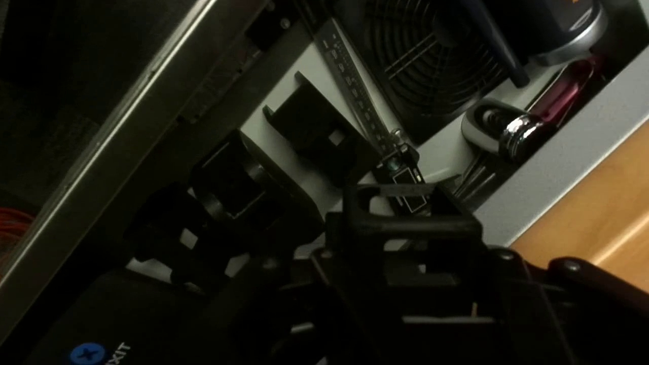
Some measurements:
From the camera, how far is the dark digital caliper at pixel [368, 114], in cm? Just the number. 26.8
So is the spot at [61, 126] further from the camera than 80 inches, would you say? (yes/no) no
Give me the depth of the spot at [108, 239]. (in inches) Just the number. 10.2
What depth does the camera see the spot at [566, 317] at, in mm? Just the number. 115
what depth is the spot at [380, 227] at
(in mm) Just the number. 130
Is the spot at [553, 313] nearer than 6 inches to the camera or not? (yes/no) yes
